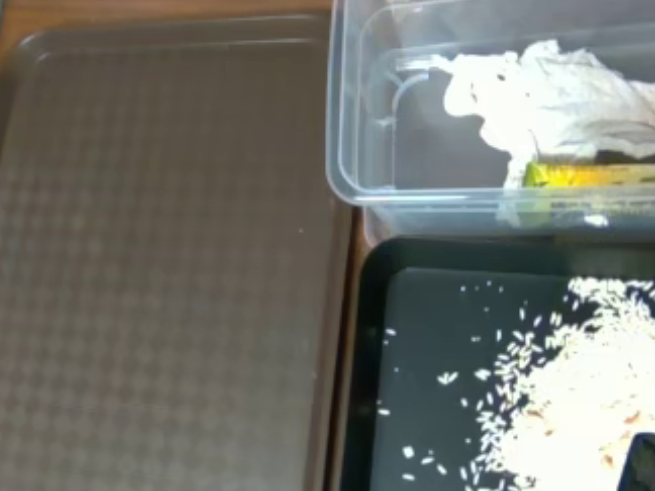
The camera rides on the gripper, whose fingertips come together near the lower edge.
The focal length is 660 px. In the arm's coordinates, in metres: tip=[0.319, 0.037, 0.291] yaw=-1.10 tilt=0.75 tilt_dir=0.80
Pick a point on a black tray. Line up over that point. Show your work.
Black tray: pixel (417, 273)
Spot straight below the gripper: (443, 446)
Gap right in the picture ≈ -0.009 m
Gap up in the picture ≈ 0.100 m
Picture right, in the arm's axes = (cos(yaw), sin(yaw)) = (cos(-1.10), sin(-1.10)) = (0.454, -0.891)
Picture up, in the arm's axes = (-sin(yaw), cos(yaw)) = (0.891, 0.454)
Move = gap right · picture right + gap up · picture up = -0.009 · (0.454, -0.891) + 0.100 · (0.891, 0.454) = (0.085, 0.053) m
New position = tip + move = (0.319, 0.037) + (0.085, 0.053) = (0.404, 0.090) m
Distance to move = √(0.085² + 0.053²) = 0.100 m
Lined up to begin with (within 0.02 m)? 0.100 ≥ 0.02, so no
